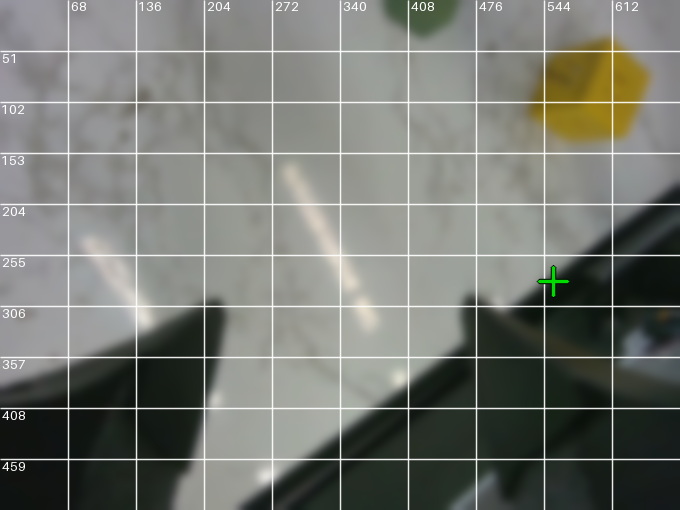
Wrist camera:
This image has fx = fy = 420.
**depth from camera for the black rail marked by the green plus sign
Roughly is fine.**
0.43 metres

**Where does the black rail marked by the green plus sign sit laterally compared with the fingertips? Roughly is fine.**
right 0.22 metres

